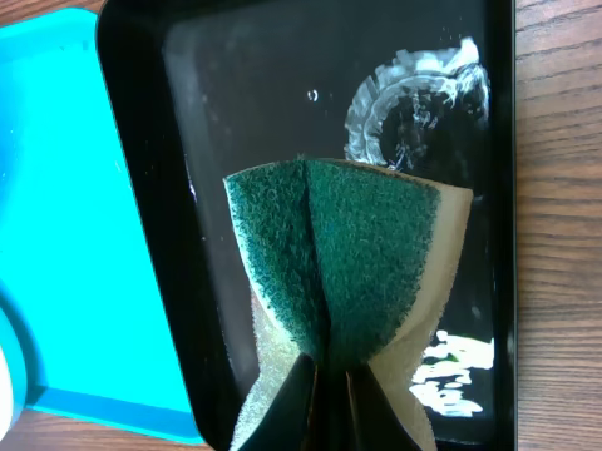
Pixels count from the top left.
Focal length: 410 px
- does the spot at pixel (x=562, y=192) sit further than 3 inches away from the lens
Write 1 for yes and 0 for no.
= 1
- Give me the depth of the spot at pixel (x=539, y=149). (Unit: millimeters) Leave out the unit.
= 173
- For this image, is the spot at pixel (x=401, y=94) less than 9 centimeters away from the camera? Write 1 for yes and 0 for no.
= 0
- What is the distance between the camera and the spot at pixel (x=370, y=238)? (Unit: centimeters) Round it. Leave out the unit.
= 9
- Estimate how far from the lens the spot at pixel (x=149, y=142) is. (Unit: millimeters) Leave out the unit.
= 227
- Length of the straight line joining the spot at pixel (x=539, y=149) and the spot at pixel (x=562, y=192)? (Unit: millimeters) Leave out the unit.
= 22
